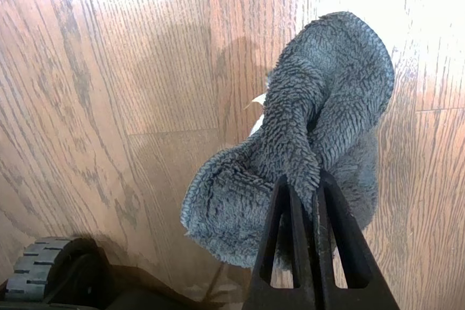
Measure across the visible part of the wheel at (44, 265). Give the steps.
True span: about 6.0 cm
Edges: (28, 246), (58, 280)
Span in the image = sqrt((58 - 28)^2 + (280 - 246)^2) = 45 px
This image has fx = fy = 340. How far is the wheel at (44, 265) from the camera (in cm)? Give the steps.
Depth = focal length * true span / span in the image = 340 * 6.0 / 45 = 45.3 cm
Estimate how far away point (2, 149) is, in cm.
46.5
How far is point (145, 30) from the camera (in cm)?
39.6
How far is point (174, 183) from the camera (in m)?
0.47
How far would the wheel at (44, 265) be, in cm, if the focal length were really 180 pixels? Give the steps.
Depth = focal length * true span / span in the image = 180 * 6.0 / 45 = 24.0 cm
